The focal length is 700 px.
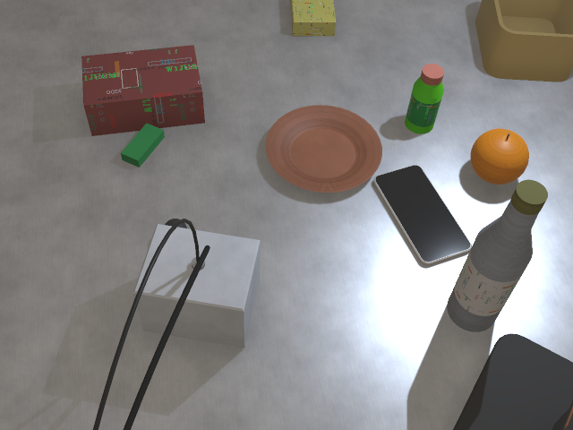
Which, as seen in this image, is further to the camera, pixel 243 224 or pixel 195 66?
pixel 195 66

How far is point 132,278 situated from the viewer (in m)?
0.861

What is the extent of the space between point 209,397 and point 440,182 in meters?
0.435

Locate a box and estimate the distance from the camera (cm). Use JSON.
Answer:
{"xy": [312, 17], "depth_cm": 112.7}

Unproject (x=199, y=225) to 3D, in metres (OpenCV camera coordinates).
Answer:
(-0.114, 0.013, 0.912)

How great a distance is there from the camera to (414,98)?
98.1cm

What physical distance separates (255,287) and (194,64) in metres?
0.360

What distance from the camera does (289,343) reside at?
2.678 ft

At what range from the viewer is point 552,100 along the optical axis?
3.527 feet

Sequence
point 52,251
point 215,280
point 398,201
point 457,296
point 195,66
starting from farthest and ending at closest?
point 195,66 > point 398,201 > point 52,251 > point 457,296 > point 215,280

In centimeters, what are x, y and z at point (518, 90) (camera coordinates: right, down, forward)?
(36.0, -19.2, 108.5)

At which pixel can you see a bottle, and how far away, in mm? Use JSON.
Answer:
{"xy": [425, 99], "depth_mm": 969}

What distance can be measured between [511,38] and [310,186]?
389 mm

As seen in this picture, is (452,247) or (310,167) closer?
(452,247)

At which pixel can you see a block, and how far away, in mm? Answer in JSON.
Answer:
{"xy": [142, 145], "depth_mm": 970}

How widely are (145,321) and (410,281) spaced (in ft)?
1.070

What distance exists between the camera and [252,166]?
97.5 cm

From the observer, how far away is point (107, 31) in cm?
113.3

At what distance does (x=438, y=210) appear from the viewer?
0.930 m

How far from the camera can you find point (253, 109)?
1040 mm
